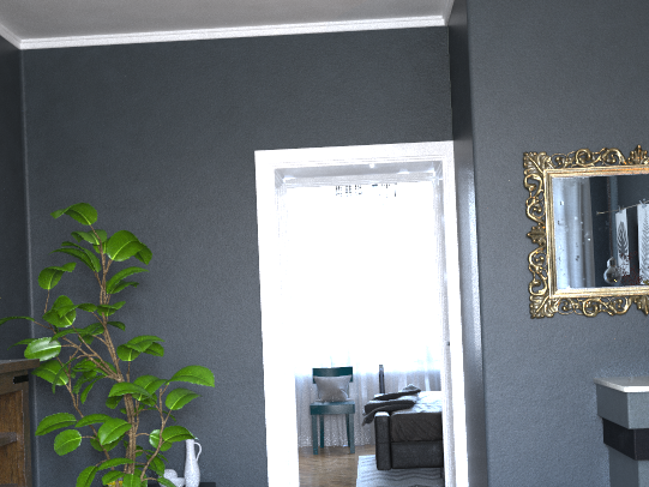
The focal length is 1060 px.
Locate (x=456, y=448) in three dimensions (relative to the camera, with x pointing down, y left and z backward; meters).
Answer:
(1.17, -0.75, -6.03)

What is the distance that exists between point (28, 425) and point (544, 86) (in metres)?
2.83

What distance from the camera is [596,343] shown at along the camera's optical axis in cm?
491

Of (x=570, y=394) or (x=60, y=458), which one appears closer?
(x=570, y=394)

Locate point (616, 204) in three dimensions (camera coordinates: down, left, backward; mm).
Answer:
(-178, -1343, -4934)

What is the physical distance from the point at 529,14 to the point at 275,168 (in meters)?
1.80

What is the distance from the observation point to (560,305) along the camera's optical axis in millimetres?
4934

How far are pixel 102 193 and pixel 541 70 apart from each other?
265 cm

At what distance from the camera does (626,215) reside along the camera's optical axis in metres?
4.93

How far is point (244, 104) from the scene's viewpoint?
622cm

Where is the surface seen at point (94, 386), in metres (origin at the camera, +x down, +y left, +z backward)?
(0.84, 1.34, -6.15)

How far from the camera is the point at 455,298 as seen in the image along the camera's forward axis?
19.9 ft

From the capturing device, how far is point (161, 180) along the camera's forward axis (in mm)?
6210

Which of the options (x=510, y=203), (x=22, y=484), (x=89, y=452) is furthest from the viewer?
(x=89, y=452)

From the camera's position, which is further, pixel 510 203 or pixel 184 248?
pixel 184 248

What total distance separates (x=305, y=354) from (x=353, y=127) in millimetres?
4825

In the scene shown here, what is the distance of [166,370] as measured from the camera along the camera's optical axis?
20.1ft

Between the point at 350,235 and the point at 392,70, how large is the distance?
179 inches

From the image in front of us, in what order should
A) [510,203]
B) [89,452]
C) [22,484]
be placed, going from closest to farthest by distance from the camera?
[22,484] → [510,203] → [89,452]

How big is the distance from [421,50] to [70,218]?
2260 millimetres

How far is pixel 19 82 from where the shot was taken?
20.5ft

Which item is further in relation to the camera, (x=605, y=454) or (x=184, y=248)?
(x=184, y=248)

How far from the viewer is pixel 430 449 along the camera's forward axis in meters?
7.74
